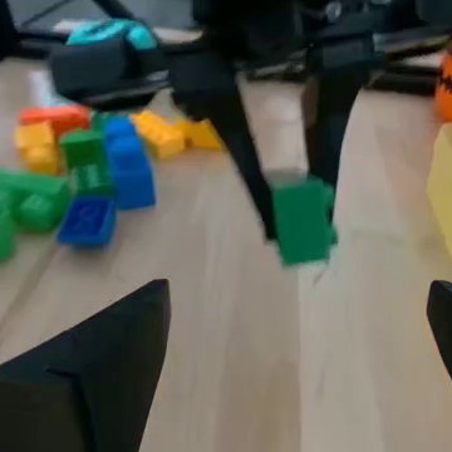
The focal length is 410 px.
[request] After mirroring the image left-to-right, would the yellow brick at <163, 137> sit to the left or right of the blue brick at <88, 225>?
[reply] Left
[request] If the column index for the blue brick at <88, 225> were accidentally copied from the yellow brick at <163, 137>, would it be too small or too large, with columns numbered left to right?
[reply] Too large
